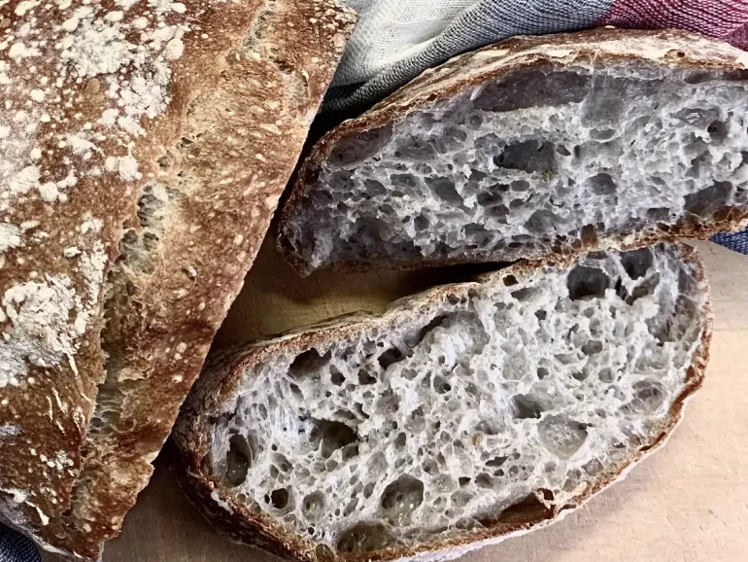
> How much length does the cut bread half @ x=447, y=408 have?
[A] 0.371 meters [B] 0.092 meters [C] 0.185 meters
C
